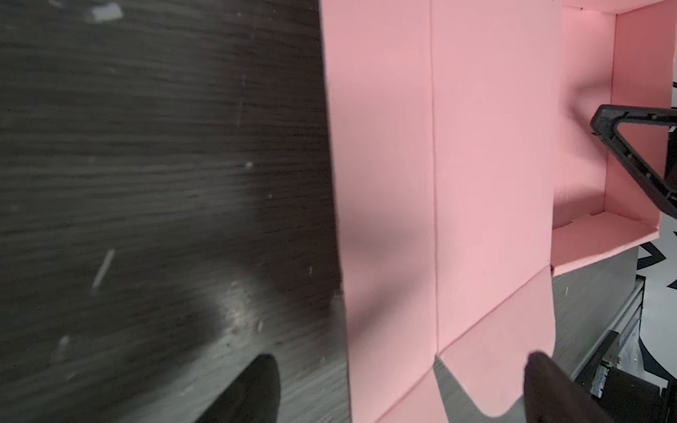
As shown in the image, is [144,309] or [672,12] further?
[672,12]

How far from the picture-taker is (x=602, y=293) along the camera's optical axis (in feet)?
1.303

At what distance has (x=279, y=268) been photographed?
4.92 inches

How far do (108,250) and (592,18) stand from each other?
0.294 metres

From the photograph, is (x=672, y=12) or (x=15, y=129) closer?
(x=15, y=129)

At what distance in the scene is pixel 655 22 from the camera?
0.201 metres

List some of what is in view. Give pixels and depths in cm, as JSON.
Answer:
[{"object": "pink box", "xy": [483, 109], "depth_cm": 12.5}]

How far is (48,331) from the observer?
9.4 centimetres

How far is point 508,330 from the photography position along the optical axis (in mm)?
161

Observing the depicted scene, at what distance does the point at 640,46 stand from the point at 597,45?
0.034 m

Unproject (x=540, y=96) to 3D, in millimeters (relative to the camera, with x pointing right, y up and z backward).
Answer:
(98, 52, -148)

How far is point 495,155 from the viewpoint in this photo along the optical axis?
0.135m

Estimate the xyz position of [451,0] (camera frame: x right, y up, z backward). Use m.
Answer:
(0.038, 0.066, -0.105)

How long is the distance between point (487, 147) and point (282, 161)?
81 mm

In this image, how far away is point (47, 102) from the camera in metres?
0.085

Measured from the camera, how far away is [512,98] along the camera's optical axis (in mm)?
135

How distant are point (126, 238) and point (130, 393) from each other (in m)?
0.039

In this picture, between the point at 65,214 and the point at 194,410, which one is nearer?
the point at 65,214
